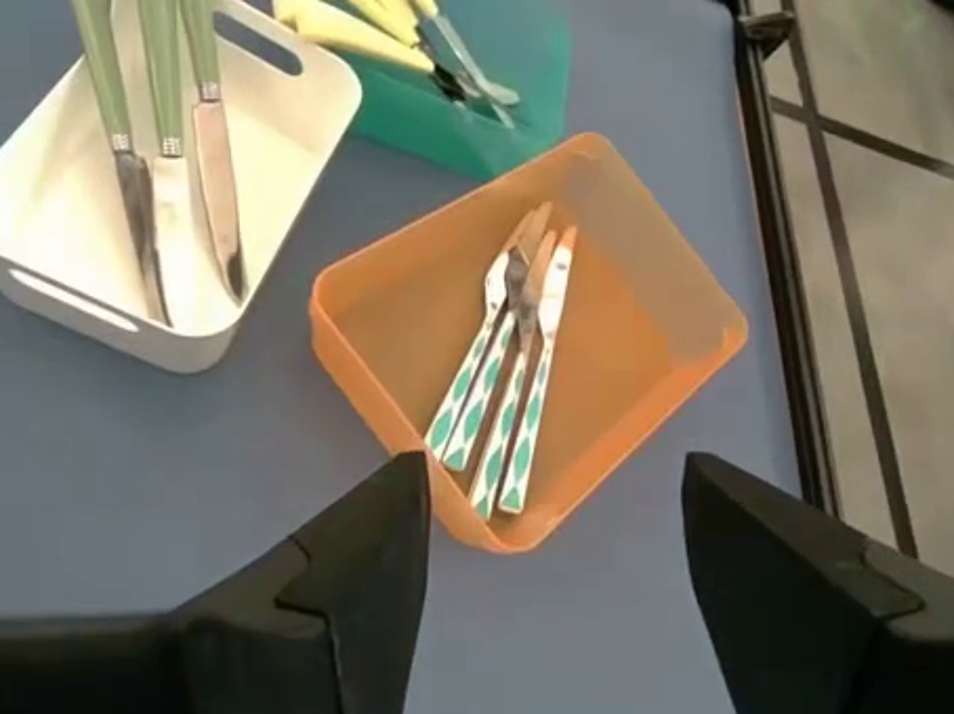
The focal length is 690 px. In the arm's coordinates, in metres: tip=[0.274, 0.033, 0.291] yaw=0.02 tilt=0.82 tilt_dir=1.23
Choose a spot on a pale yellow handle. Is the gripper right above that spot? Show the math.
Pale yellow handle: at (370, 43)
Going straight down, the gripper lands at: (319, 610)
Offset right in the picture: about -0.011 m, after correcting for the viewing angle (in raw pixels, the point is right of the landing spot)
Offset up in the picture: about 0.326 m
Picture right, in the arm's axes = (cos(yaw), sin(yaw)) = (cos(0.02), sin(0.02)) = (1.000, 0.020)
Picture up, in the arm's axes = (-sin(yaw), cos(yaw)) = (-0.020, 1.000)
Move = offset right * picture right + offset up * picture up = -0.011 * (1.000, 0.020) + 0.326 * (-0.020, 1.000) = (-0.018, 0.326) m
Goal = tip + move = (0.274, 0.033) + (-0.018, 0.326) = (0.256, 0.359) m
Distance to move = sqrt((-0.018)^2 + 0.326^2) = 0.326 m
Lined up (within 0.02 m)? 0.326 >= 0.02, so no
